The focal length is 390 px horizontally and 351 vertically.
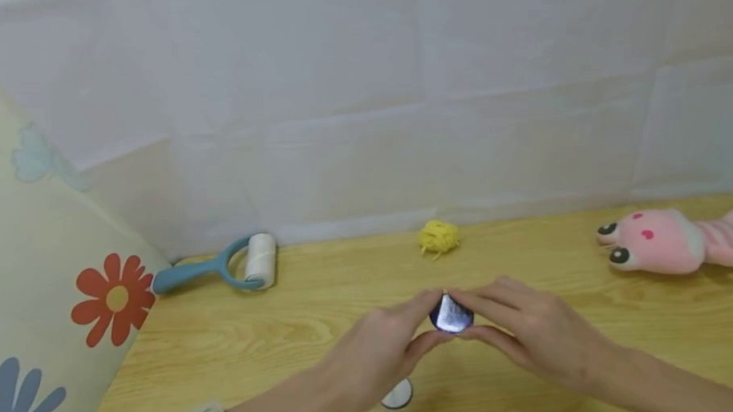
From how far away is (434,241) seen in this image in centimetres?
64.1

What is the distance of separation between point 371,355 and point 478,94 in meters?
0.396

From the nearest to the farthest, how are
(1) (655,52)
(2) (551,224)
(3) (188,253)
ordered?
(1) (655,52) < (2) (551,224) < (3) (188,253)

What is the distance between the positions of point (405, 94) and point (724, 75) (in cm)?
44.9

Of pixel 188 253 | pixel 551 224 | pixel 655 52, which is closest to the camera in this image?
pixel 655 52

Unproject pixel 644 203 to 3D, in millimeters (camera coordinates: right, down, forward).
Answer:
(473, -5, 651)

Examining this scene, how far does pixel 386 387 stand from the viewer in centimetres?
33.7

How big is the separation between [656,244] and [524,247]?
0.178 metres

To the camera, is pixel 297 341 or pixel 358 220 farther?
pixel 358 220

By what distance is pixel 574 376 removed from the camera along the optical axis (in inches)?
12.85

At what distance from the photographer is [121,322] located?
612 millimetres

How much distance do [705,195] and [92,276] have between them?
958mm

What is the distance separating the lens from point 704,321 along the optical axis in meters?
0.493

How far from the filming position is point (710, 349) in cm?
46.9

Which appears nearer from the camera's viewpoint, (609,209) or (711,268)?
(711,268)

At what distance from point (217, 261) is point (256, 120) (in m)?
0.282

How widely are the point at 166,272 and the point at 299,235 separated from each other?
0.752ft

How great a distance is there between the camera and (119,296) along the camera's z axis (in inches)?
24.04

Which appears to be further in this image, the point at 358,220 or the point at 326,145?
the point at 358,220

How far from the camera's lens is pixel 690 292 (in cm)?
52.5

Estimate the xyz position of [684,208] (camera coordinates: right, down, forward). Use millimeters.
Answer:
(534, 3, 643)

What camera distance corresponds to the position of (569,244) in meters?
0.631

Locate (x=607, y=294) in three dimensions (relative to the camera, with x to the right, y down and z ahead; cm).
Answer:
(33.8, 13.5, 55.0)
